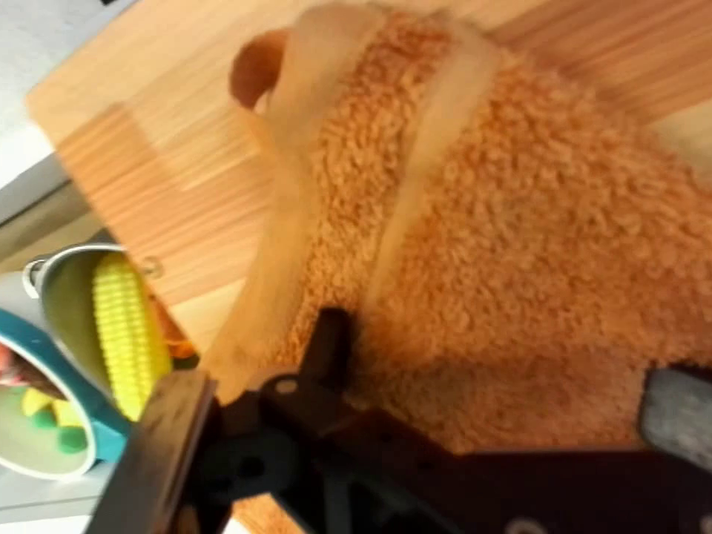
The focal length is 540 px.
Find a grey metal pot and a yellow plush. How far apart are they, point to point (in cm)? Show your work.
Grey metal pot: at (68, 297), depth: about 27.9 cm
Yellow plush: at (125, 327), depth: about 28.1 cm
Difference across the image: about 3.2 cm
Depth difference = 28.1 - 27.9 = 0.2 cm
Distance = sqrt(difference across the image^2 + depth difference^2) = sqrt(3.2^2 + 0.2^2) = 3.2 cm
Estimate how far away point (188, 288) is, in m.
0.18
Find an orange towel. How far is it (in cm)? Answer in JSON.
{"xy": [524, 245], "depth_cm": 12.0}
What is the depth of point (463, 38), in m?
0.11
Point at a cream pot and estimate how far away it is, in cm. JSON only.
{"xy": [16, 440], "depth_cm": 35.5}
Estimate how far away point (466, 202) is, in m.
0.12
